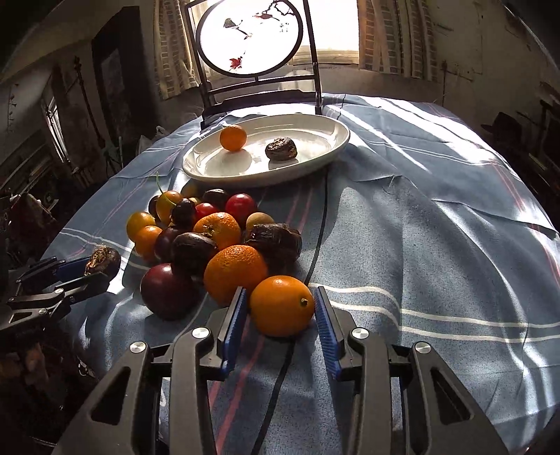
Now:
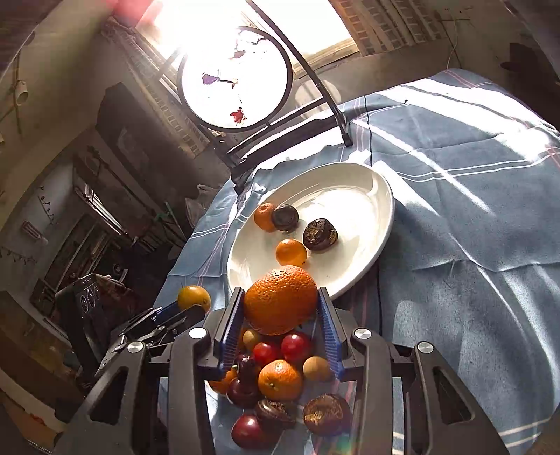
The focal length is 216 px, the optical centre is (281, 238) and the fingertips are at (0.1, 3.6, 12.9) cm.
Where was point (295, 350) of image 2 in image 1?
[240, 207]
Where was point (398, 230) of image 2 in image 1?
[347, 159]
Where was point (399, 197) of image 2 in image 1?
[353, 143]
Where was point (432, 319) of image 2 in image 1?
[373, 210]
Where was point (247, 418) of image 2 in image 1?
[164, 265]
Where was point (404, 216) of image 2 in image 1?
[353, 152]
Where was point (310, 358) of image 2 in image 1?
[254, 213]
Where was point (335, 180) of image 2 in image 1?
[301, 125]
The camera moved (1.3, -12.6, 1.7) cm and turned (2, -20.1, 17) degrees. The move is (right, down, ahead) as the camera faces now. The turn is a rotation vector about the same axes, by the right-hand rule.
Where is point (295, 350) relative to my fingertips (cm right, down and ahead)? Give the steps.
In image 1: (240, 207)
Lens distortion: too large to triangulate
Estimated depth ~ 18.2 cm
Right of the camera ~ 1.3 cm
Down from the camera ~ 10.4 cm
From the fingertips = (right, down, depth) - fingertips = (1.3, 10.4, 18.2) - (0.1, 3.6, 12.9) = (1.2, 6.8, 5.3) cm
Is that point where the fingertips would close? no
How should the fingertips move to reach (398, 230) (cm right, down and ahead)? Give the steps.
In image 1: (347, 159)
Lens distortion: too large to triangulate
Estimated depth ~ 22.1 cm
Right of the camera ~ 13.4 cm
Down from the camera ~ -1.0 cm
From the fingertips = (right, down, depth) - fingertips = (13.4, -1.0, 22.1) - (0.1, 3.6, 12.9) = (13.3, -4.6, 9.2) cm
Is that point where the fingertips would close? no
